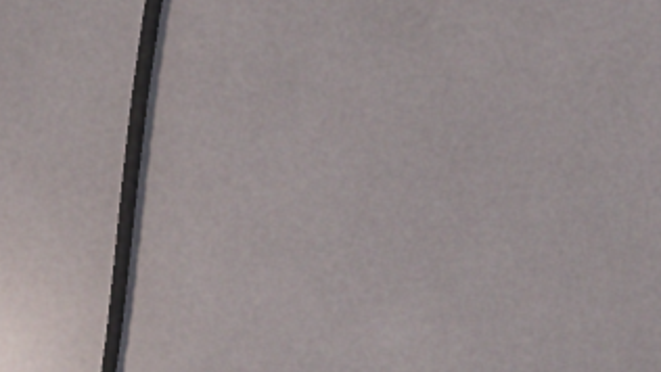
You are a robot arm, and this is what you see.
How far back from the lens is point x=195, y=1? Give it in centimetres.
Roughly 17.7 centimetres from the viewpoint.
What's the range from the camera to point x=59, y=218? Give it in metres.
About 0.194 metres.
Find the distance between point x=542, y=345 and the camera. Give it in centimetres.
Looks like 18.6 centimetres.
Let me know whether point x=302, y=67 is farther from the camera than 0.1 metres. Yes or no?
yes
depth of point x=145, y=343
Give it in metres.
0.199 metres, roughly.
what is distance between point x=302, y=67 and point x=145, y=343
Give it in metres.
0.070 metres
